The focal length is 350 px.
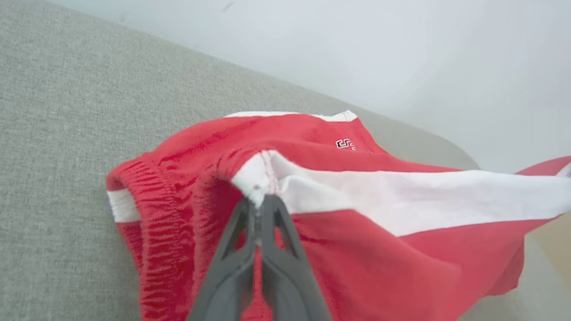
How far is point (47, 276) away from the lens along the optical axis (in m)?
0.13

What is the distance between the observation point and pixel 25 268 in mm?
128

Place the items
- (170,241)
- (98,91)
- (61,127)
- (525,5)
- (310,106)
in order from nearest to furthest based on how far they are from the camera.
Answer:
(170,241)
(61,127)
(98,91)
(310,106)
(525,5)

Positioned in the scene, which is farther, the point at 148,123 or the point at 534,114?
the point at 534,114

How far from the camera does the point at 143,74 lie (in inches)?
10.55

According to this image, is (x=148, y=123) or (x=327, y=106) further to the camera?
(x=327, y=106)

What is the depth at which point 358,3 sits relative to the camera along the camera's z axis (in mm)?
542

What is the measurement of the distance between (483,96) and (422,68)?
0.672 feet

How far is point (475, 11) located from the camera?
0.62 meters

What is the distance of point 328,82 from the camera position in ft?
2.06

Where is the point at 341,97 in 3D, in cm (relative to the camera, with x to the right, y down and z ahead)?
(10.4, -11.5, 66.5)

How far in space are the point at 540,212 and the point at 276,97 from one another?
247 mm

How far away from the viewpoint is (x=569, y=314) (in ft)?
1.50

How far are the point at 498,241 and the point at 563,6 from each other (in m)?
0.65

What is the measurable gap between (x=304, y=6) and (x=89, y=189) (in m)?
0.44

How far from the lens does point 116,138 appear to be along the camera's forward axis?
0.667 ft

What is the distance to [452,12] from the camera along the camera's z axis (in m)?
0.61

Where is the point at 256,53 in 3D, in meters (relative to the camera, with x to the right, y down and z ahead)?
(-0.046, -0.163, 0.547)

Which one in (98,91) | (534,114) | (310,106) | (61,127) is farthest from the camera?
(534,114)

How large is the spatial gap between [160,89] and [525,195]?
271 millimetres

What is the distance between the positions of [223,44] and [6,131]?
1.285 feet

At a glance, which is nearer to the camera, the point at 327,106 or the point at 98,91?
the point at 98,91

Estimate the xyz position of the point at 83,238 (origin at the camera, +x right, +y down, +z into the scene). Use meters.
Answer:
(-0.095, 0.036, 0.150)
